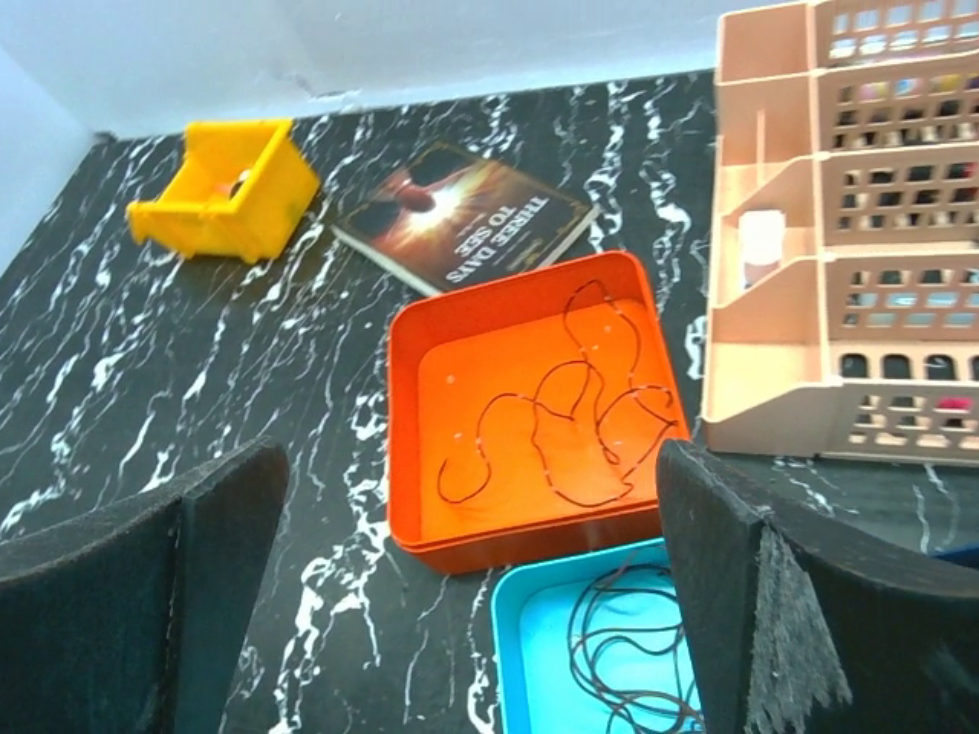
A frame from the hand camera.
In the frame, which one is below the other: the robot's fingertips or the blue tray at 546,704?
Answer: The blue tray at 546,704 appears below the robot's fingertips in the frame.
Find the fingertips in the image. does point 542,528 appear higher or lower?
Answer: In the image, point 542,528 appears lower than the fingertips.
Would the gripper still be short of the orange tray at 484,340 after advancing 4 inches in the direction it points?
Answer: Yes.
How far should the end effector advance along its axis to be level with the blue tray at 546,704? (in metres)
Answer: That'd be 0.013 metres.
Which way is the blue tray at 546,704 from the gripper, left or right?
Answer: The answer is right.
